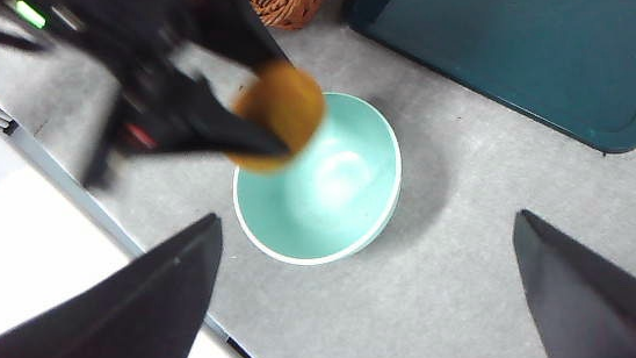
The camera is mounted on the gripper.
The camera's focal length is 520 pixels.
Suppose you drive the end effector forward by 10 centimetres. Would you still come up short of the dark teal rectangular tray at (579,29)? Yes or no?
yes
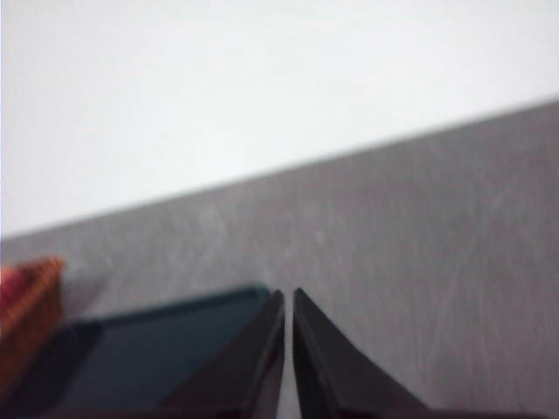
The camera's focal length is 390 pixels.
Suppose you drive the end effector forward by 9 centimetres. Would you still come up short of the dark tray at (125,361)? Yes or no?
yes
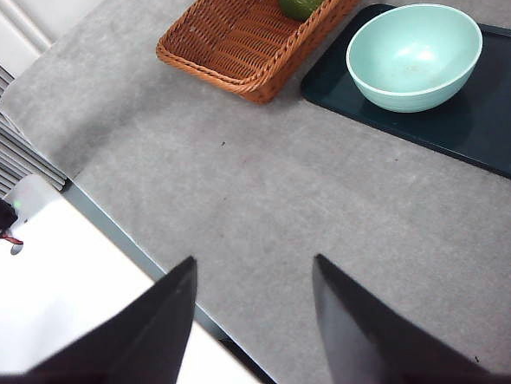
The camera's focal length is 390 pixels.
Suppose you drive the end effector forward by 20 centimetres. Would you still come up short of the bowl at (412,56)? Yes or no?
yes
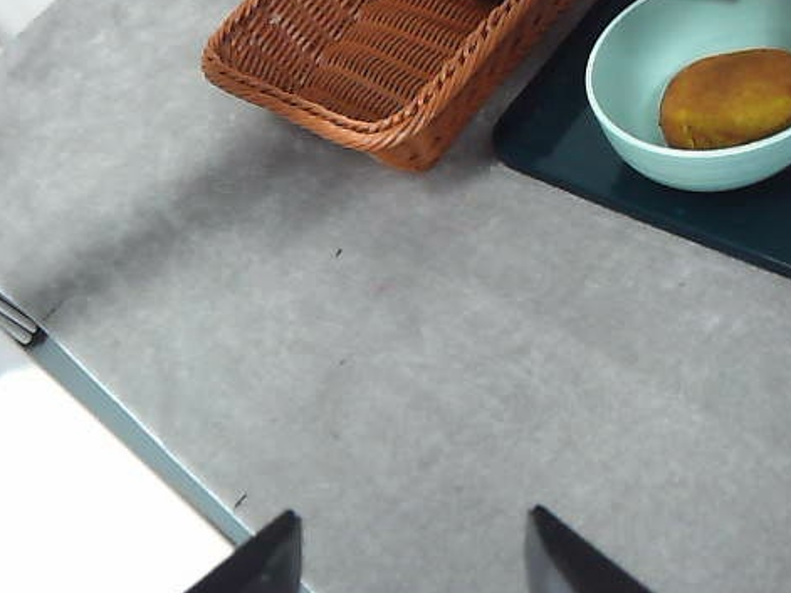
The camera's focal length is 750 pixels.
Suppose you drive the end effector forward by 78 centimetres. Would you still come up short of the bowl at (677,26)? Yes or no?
no
